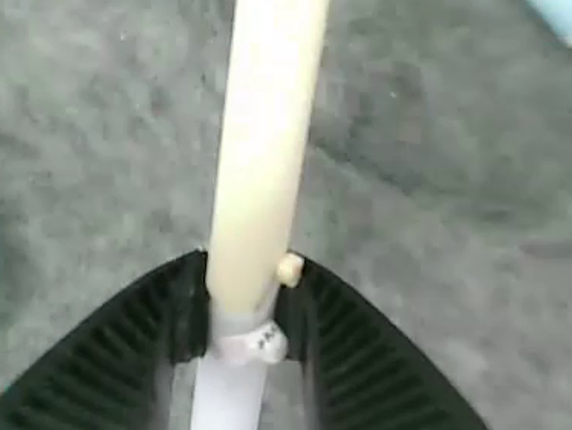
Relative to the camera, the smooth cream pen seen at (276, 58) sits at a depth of 10.4 centimetres.
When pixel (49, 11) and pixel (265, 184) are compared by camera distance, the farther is pixel (49, 11).
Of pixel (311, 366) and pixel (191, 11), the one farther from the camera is pixel (191, 11).
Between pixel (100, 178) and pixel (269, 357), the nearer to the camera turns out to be pixel (269, 357).
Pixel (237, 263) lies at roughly 11.8 centimetres from the camera.
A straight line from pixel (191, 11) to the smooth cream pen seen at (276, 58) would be 3.8 centimetres long.
